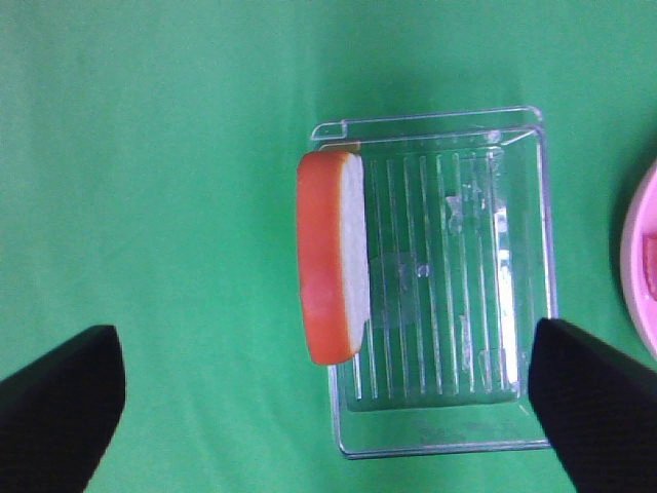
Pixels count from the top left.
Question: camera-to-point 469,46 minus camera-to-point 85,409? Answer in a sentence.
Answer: The difference in camera distance, point 469,46 minus point 85,409, is 23.3 cm.

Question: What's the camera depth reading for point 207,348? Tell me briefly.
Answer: Point 207,348 has a depth from the camera of 34.3 cm.

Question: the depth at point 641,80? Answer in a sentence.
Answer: As far as I can tell, point 641,80 is 33.6 cm from the camera.

